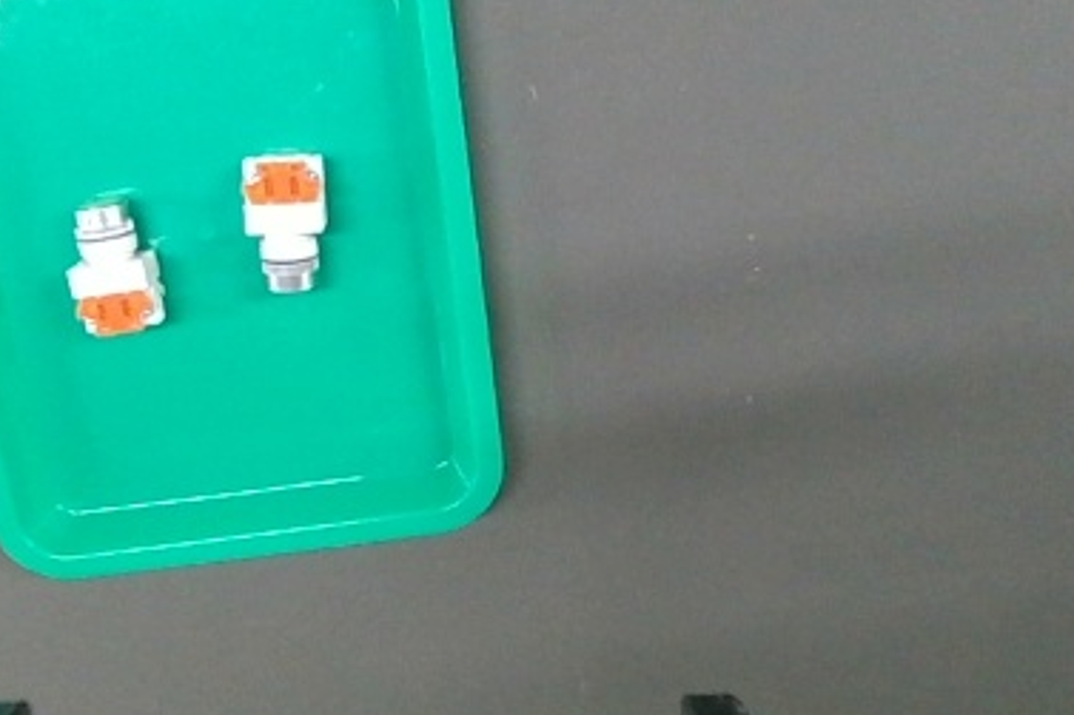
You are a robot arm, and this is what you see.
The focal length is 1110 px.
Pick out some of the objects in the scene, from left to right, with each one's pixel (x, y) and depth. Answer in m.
white orange plastic connector: [115, 289], 0.528 m
white orange plastic connector: [286, 200], 0.517 m

